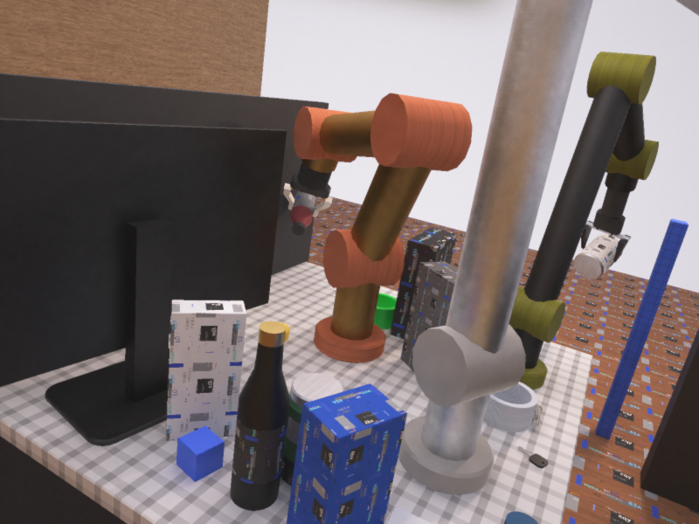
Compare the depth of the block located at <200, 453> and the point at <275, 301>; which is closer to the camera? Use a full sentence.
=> In the comparison between the block located at <200, 453> and the point at <275, 301>, the closer to the camera is the block located at <200, 453>.
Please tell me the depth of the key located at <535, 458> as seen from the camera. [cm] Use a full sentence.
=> From the viewpoint of this photo, the key located at <535, 458> is 79.1cm away.
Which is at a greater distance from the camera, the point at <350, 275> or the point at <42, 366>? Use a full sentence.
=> In terms of distance to the camera, between the point at <350, 275> and the point at <42, 366> the larger belongs to the point at <350, 275>.
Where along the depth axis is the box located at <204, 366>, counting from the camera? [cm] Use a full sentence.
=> Looking through the camera, the box located at <204, 366> is about 69.1cm away.
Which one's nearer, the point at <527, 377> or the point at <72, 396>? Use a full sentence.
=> In the depth comparison of the point at <527, 377> and the point at <72, 396>, the closer one is the point at <72, 396>.
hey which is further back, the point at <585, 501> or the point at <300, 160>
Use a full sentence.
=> Ranking the point at <585, 501> and the point at <300, 160> by depth, the farther comes out as the point at <585, 501>.
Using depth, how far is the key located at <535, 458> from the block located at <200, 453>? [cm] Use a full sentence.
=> In the real scene, the key located at <535, 458> and the block located at <200, 453> are separated by 49.4cm, point to point.
